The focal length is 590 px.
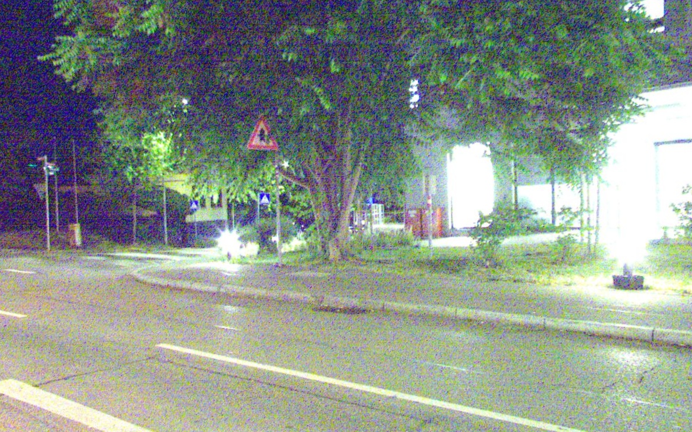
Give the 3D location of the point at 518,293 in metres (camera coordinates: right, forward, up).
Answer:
(2.45, 8.71, -1.08)

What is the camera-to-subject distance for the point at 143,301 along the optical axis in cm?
939

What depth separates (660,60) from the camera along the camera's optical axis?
964 cm

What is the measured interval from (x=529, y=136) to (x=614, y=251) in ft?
16.0

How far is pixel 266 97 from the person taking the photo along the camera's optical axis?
11764mm

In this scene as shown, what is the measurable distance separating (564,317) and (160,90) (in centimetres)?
855

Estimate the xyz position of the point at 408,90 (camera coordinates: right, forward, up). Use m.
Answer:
(1.07, 10.45, 2.15)

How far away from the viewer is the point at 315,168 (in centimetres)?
1303

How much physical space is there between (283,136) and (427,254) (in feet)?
17.5

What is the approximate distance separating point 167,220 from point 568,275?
31.8 m

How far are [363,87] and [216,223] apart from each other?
1507 inches

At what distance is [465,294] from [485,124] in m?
4.03

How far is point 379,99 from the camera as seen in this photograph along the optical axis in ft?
34.8

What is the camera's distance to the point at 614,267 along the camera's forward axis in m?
11.4

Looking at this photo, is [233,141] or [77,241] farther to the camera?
[77,241]

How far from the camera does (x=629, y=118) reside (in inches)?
462

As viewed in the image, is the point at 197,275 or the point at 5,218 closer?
the point at 197,275

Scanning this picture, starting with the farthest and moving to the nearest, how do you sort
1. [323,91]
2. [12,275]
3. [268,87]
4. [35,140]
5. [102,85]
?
[35,140], [12,275], [268,87], [102,85], [323,91]

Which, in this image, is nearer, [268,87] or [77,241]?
[268,87]

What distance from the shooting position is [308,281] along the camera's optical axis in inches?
410

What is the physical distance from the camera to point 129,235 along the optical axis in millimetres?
36848

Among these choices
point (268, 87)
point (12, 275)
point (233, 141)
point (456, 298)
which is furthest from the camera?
point (12, 275)

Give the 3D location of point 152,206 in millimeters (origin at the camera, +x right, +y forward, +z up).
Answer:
(-12789, 37634, 632)
